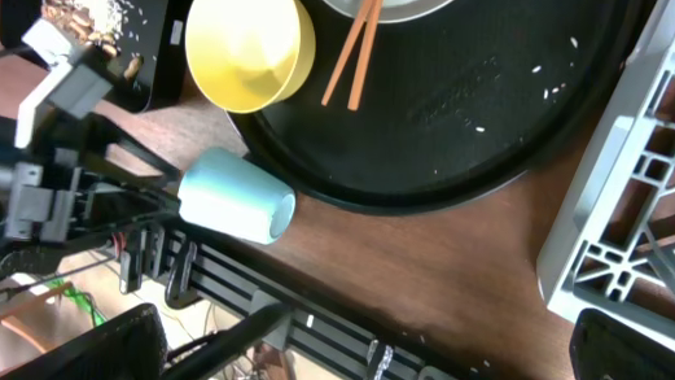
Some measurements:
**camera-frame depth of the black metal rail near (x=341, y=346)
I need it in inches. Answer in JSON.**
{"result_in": 15.3}

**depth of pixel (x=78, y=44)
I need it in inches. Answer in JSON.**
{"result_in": 10.8}

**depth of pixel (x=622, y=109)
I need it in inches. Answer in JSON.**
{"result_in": 8.7}

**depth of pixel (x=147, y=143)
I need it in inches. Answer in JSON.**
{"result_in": 19.5}

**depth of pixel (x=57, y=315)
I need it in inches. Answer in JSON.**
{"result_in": 86.3}

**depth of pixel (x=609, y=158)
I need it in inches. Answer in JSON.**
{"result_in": 8.9}

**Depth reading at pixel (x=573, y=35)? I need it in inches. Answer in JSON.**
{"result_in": 10.8}

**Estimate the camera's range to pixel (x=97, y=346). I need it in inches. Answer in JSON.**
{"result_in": 3.0}

